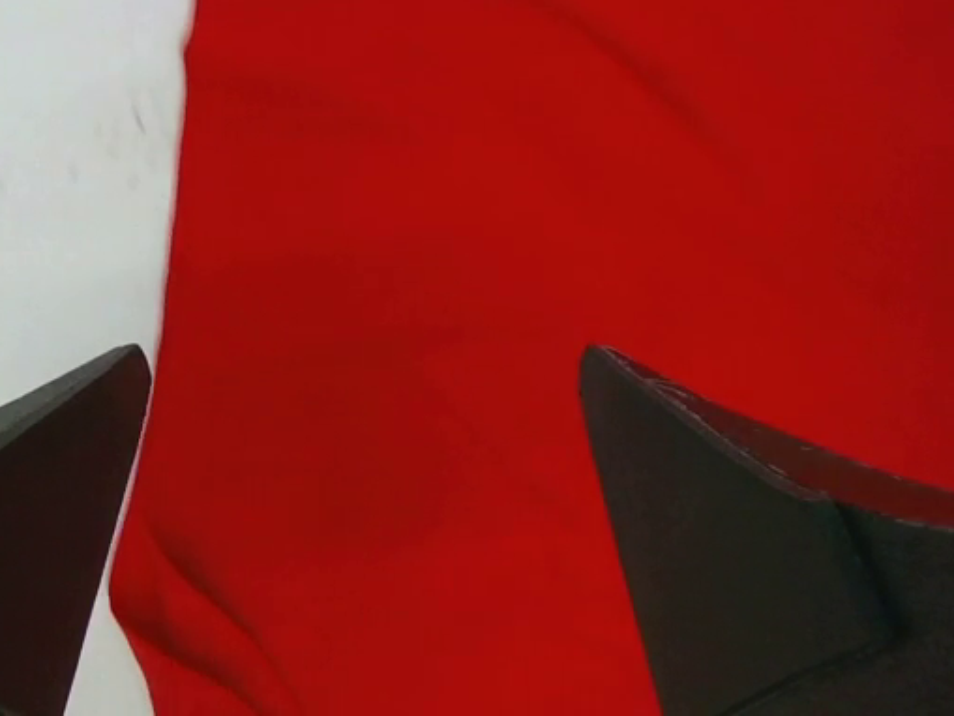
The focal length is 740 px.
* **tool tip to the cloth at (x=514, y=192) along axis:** 14 cm
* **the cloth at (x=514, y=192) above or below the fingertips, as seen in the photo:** Above
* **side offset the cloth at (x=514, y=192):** Right 6 cm
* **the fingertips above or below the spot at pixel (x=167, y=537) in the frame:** Above
